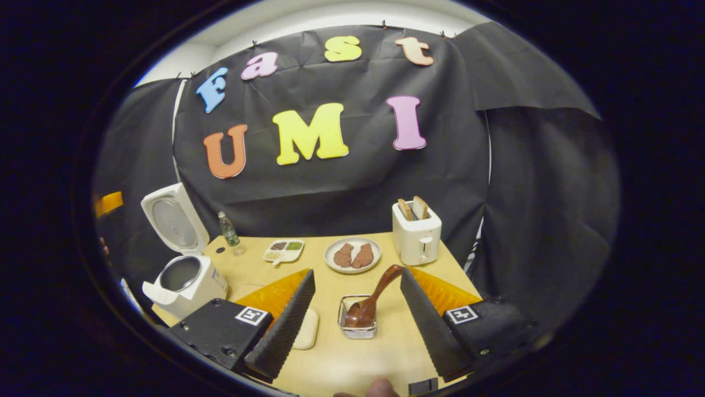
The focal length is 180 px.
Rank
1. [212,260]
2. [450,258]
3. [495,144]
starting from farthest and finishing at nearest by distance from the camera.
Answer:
[495,144]
[212,260]
[450,258]

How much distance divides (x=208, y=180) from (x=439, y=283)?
3.636ft

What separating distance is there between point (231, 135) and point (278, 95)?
1.125 feet

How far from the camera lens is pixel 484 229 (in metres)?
0.82

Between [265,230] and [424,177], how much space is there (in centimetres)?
89.5

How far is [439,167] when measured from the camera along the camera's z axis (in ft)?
2.59

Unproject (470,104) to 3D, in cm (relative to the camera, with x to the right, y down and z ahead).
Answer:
(62.2, -59.7, 64.6)

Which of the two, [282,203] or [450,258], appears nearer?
[450,258]

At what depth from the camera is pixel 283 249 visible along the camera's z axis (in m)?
0.66

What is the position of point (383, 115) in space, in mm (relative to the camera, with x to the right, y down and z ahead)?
(132, -462, 729)

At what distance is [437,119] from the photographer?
0.71m

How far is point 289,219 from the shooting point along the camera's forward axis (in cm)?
86.6

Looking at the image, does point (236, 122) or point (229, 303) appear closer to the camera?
point (229, 303)

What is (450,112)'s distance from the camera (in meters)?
0.69

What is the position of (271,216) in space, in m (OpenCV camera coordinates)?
(-0.437, 0.083, 0.853)

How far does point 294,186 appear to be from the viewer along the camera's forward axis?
32.46 inches

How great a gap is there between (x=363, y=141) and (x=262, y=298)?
0.80 meters

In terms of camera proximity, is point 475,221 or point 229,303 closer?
point 229,303

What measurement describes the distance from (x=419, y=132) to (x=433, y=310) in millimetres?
850

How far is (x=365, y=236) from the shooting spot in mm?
727

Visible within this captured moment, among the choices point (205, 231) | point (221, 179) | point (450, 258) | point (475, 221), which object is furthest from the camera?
point (475, 221)

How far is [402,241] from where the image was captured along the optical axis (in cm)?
50.2

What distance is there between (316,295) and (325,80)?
1017mm
